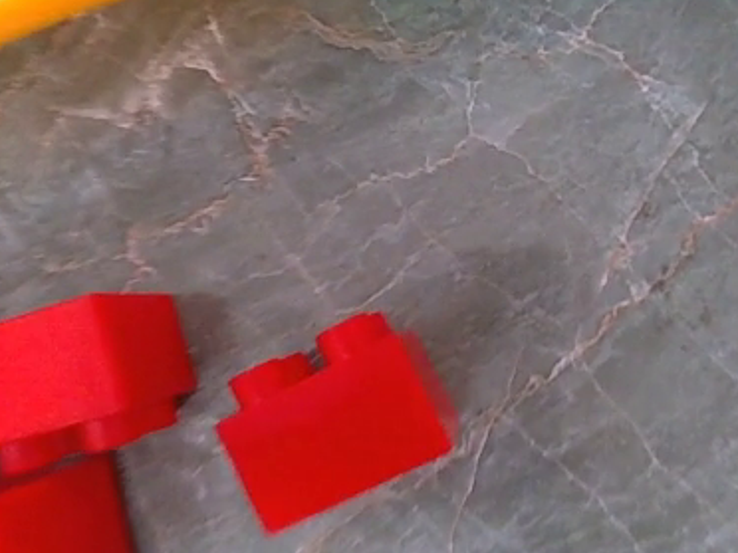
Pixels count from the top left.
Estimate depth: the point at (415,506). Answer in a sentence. From the lens, the point at (415,506) is about 5.6in away.
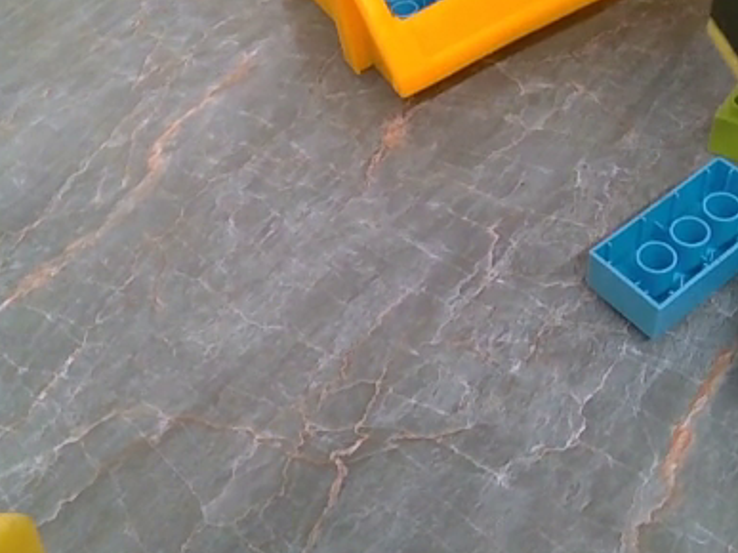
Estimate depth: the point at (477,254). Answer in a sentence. From the lens, the point at (477,254) is about 11.3in away.
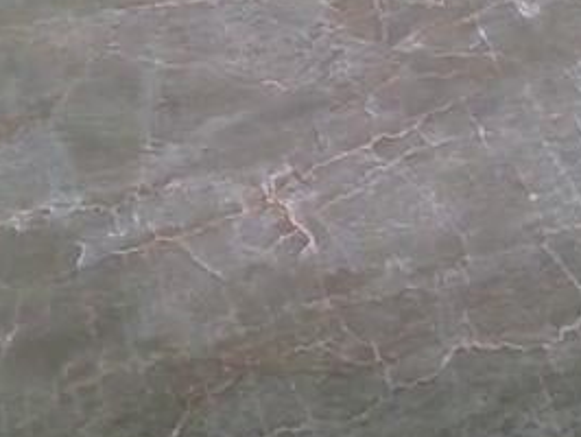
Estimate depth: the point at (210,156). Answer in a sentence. From the lens, the point at (210,156) is about 7.8in away.
